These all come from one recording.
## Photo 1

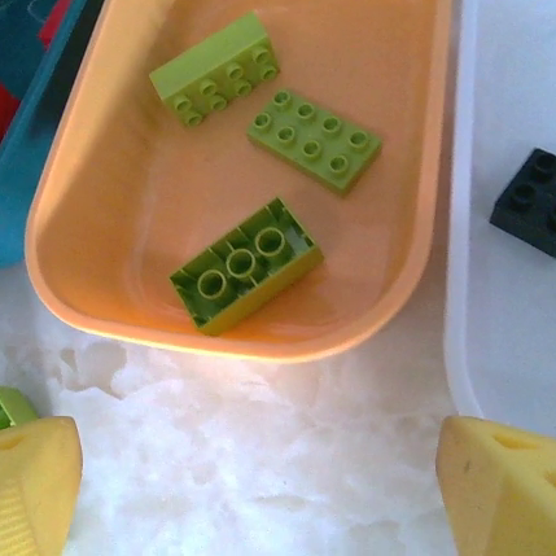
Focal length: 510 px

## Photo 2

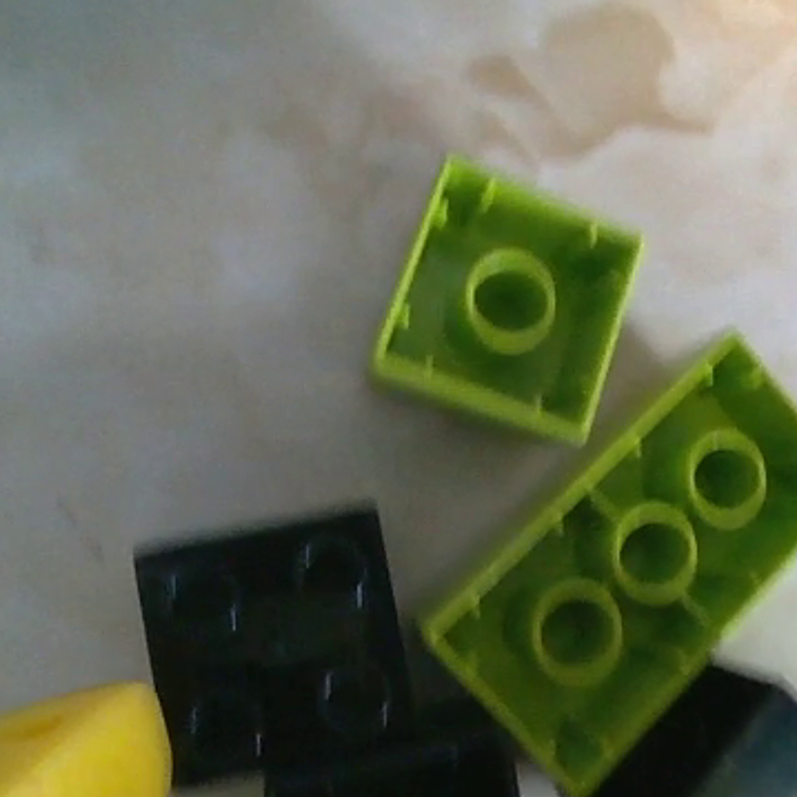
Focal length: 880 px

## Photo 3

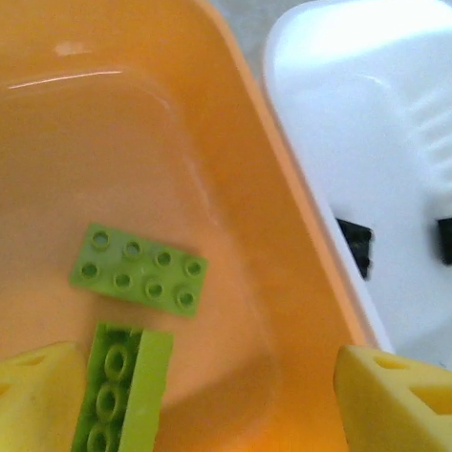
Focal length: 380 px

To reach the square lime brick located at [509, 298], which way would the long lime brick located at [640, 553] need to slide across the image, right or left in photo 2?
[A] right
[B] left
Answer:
B
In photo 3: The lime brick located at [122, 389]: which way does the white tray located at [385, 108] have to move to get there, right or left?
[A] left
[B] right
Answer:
A
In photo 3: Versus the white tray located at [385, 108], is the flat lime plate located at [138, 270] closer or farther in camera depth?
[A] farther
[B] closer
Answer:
B
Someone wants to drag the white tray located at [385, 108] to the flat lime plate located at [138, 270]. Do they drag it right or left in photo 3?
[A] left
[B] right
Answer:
A
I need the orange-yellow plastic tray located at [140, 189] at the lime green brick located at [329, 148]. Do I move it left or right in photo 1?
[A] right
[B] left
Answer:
A
